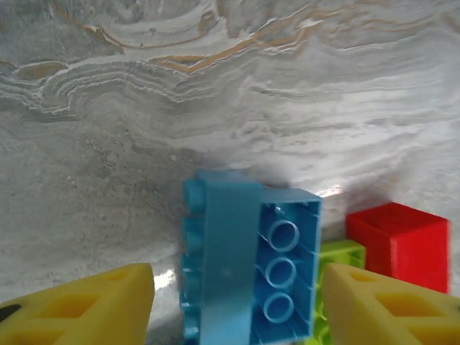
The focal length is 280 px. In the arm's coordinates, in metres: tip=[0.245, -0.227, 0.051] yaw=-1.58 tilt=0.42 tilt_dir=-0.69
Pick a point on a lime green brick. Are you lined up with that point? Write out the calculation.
Lime green brick: at (347, 251)
Going straight down, the gripper lands at: (232, 270)
Gap right in the picture ≈ 0.062 m
Gap up in the picture ≈ -0.008 m, after correcting for the viewing angle (in raw pixels, the point is above the landing spot)
Picture right, in the arm's axes = (cos(yaw), sin(yaw)) = (cos(-1.58), sin(-1.58)) = (-0.009, -1.000)
Picture up, in the arm's axes = (-sin(yaw), cos(yaw)) = (1.000, -0.009)
Move = gap right × picture right + gap up × picture up = 0.062 × (-0.009, -1.000) + (-0.008) × (1.000, -0.009) = (-0.009, -0.062) m
Target = tip + move = (0.245, -0.227) + (-0.009, -0.062) = (0.236, -0.289) m
Distance to move = √((-0.009)² + (-0.062)²) = 0.063 m
Lined up (within 0.02 m)? 0.063 ≥ 0.02, so no
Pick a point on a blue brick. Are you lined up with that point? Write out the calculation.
Blue brick: at (251, 235)
Going straight down, the gripper lands at: (232, 270)
Gap right in the picture ≈ 0.007 m
Gap up in the picture ≈ 0.012 m
Picture right, in the arm's axes = (cos(yaw), sin(yaw)) = (cos(-1.58), sin(-1.58)) = (-0.009, -1.000)
Picture up, in the arm's axes = (-sin(yaw), cos(yaw)) = (1.000, -0.009)
Move = gap right × picture right + gap up × picture up = 0.007 × (-0.009, -1.000) + 0.012 × (1.000, -0.009) = (0.012, -0.007) m
Target = tip + move = (0.245, -0.227) + (0.012, -0.007) = (0.257, -0.234) m
Distance to move = √(0.012² + (-0.007)²) = 0.014 m
Lined up (within 0.02 m)? 0.014 < 0.02, so yes
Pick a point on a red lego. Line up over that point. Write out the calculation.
Red lego: at (405, 238)
Going straight down, the gripper lands at: (232, 270)
Gap right in the picture ≈ 0.075 m
Gap up in the picture ≈ 0.004 m
Picture right, in the arm's axes = (cos(yaw), sin(yaw)) = (cos(-1.58), sin(-1.58)) = (-0.009, -1.000)
Picture up, in the arm's axes = (-sin(yaw), cos(yaw)) = (1.000, -0.009)
Move = gap right × picture right + gap up × picture up = 0.075 × (-0.009, -1.000) + 0.004 × (1.000, -0.009) = (0.003, -0.075) m
Target = tip + move = (0.245, -0.227) + (0.003, -0.075) = (0.248, -0.302) m
Distance to move = √(0.003² + (-0.075)²) = 0.075 m
Lined up before the move (within 0.02 m)? 0.075 ≥ 0.02, so no
